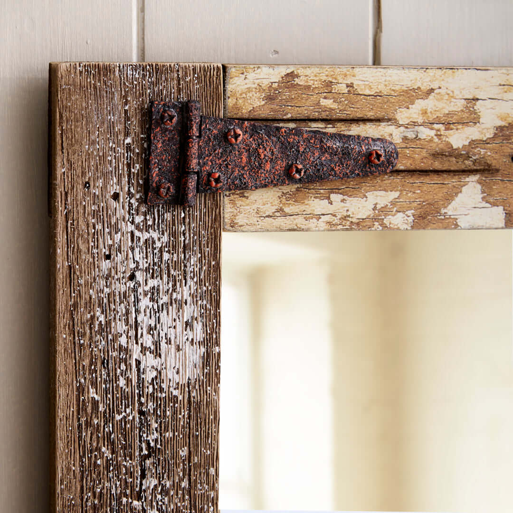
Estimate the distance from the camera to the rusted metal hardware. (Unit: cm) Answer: 34.3 cm
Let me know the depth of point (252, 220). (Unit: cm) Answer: 34.8 cm
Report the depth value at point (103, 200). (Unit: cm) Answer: 34.3 cm
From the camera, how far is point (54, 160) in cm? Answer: 34.1 cm
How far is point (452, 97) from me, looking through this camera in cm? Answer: 35.0 cm
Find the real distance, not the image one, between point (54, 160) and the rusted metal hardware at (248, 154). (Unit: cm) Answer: 10.3 cm
